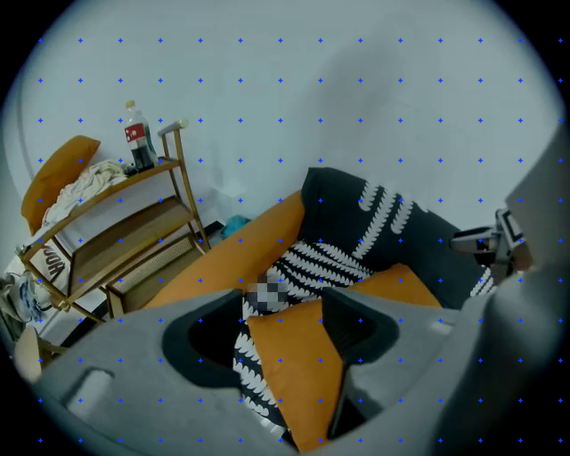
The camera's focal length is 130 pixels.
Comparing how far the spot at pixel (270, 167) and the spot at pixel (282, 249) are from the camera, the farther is the spot at pixel (270, 167).
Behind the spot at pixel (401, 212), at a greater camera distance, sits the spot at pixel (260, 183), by 305 mm.
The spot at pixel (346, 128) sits 370 mm from the camera.
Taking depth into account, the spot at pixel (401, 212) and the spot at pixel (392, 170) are 141 mm apart.
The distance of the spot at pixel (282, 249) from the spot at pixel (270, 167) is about 389 mm.
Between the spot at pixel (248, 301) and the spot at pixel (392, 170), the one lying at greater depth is the spot at pixel (392, 170).
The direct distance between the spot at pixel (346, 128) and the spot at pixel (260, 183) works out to 456 mm.
